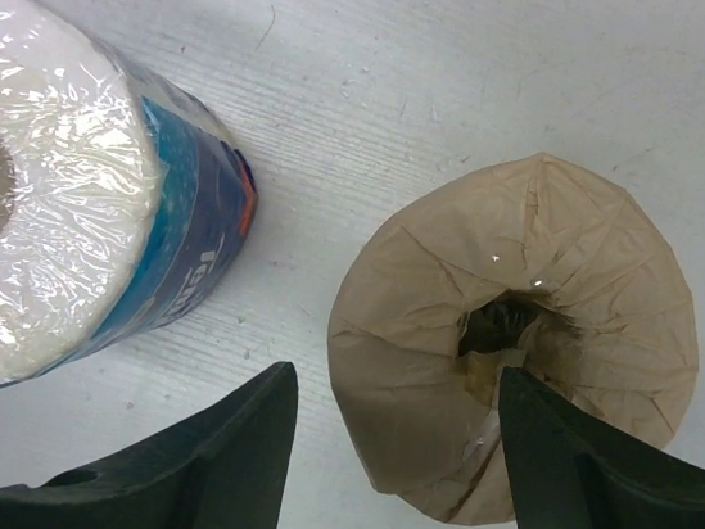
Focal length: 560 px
**Would a robot be mistaken if it reported that the brown-paper-wrapped roll at pixel <514, 272> appears left of the blue-and-white plastic-wrapped paper towel roll at pixel <60, 195> in the camera image?**
Yes

**If I tell a helper to swap the blue-and-white plastic-wrapped paper towel roll at pixel <60, 195> with the brown-paper-wrapped roll at pixel <514, 272>, in which direction would they carry the brown-paper-wrapped roll at pixel <514, 272> across the image, left or right?**
Left

